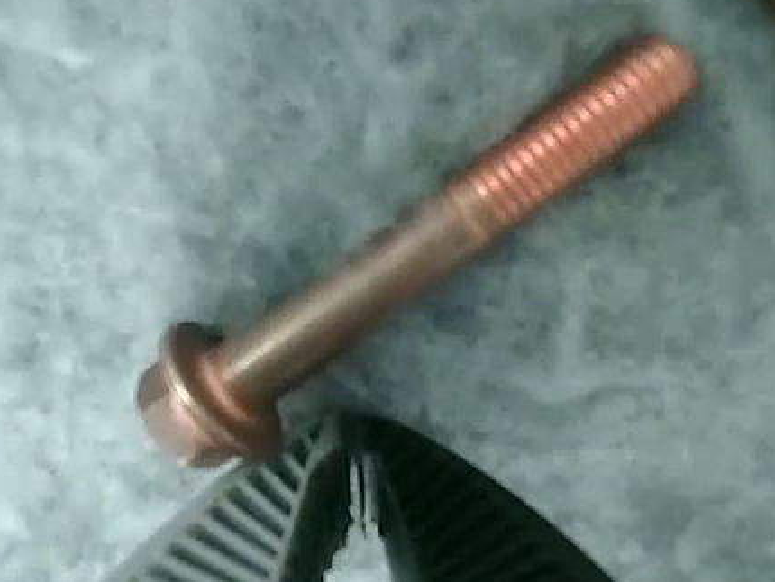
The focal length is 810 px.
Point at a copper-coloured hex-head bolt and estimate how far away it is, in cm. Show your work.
Position in the image: (206, 397)
Edge pixels: (151, 434), (620, 148)
Span in pixels = √((620 − 151)² + (434 − 148)²) = 549 px
True span ≈ 7.2 cm
Depth = focal length × true span / span in pixels = 810 × 7.2 / 549 = 10.6 cm
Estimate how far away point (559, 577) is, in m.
0.095
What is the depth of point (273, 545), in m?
0.100
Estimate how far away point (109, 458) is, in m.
0.125
